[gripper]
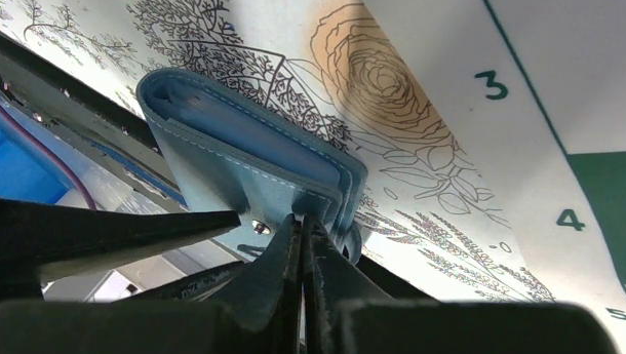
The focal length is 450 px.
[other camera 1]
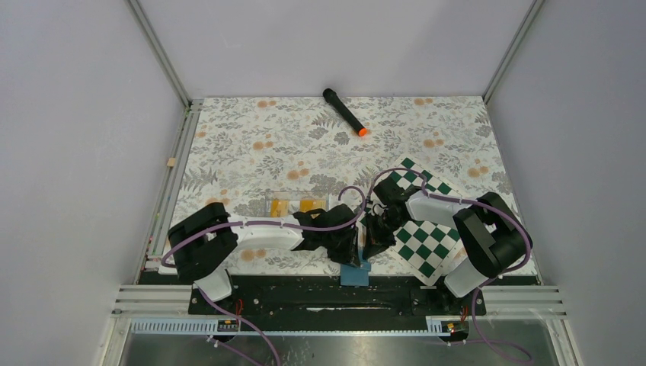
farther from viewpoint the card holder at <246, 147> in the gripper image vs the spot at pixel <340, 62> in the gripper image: card holder at <246, 147> in the gripper image
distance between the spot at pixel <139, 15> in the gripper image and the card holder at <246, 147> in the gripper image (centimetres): 5.3
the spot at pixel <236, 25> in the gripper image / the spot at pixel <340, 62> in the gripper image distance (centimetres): 3.0
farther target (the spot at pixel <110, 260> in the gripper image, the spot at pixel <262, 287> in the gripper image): spot at pixel <110, 260> in the gripper image
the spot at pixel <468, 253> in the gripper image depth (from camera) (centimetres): 13.5
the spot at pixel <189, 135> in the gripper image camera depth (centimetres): 13.7
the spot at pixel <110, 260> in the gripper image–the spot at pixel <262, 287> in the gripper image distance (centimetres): 8.2
